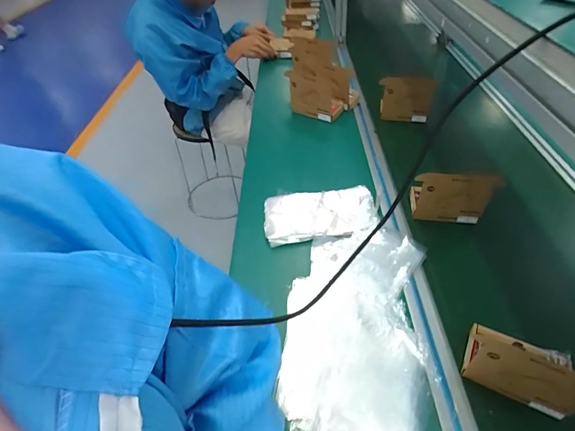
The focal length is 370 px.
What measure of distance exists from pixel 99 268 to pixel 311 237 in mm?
526

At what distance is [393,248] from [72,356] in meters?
0.576

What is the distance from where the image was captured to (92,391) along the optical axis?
0.170m

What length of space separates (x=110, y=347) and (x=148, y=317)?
0.021 metres

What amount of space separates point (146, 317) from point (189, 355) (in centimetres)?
11.2

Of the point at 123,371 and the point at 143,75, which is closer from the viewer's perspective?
the point at 123,371

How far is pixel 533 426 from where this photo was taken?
0.678 meters

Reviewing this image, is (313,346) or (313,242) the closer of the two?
(313,346)

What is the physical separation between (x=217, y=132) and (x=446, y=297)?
3.907ft

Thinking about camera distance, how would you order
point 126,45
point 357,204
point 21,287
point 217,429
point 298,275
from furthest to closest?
1. point 126,45
2. point 357,204
3. point 298,275
4. point 217,429
5. point 21,287

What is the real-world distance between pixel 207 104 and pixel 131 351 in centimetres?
130.1

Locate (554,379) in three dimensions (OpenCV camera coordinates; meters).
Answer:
(0.313, 0.193, 0.401)

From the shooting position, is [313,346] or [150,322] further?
[313,346]

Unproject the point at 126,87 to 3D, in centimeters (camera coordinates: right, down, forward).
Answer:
(-66.6, -53.3, 159.6)

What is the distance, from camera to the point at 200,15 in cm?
130.0

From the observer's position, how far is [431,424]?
1.486 ft

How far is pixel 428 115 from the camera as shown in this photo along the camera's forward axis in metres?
0.991

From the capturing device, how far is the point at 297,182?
2.625ft

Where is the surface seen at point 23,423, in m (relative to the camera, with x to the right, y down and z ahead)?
(-0.108, 0.086, 0.161)

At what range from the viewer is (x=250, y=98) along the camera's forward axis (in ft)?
5.400

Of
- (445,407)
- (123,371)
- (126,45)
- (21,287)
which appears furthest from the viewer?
(126,45)

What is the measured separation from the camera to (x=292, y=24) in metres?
1.573

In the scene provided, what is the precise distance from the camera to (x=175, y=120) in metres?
1.635
